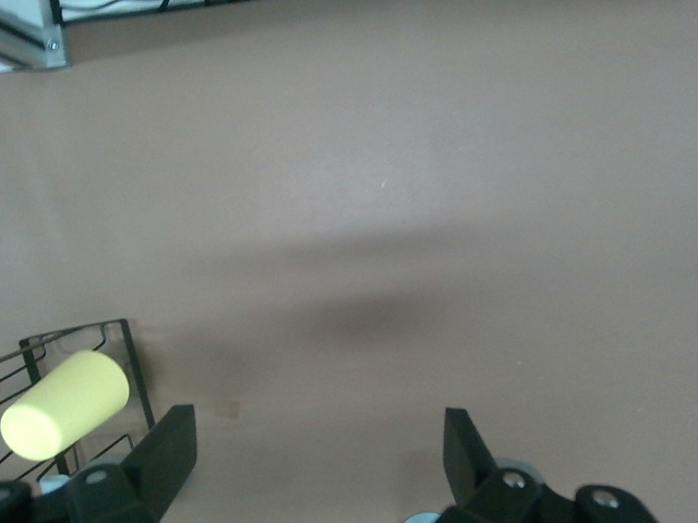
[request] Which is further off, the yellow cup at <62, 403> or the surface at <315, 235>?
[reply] The surface at <315, 235>
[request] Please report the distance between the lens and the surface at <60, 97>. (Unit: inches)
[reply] 18.7 inches
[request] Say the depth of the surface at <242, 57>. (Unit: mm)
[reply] 463 millimetres
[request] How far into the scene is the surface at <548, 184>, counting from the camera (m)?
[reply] 0.467 metres
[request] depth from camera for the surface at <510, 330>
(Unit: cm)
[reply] 48.9 centimetres
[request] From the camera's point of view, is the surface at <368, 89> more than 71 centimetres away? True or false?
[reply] False
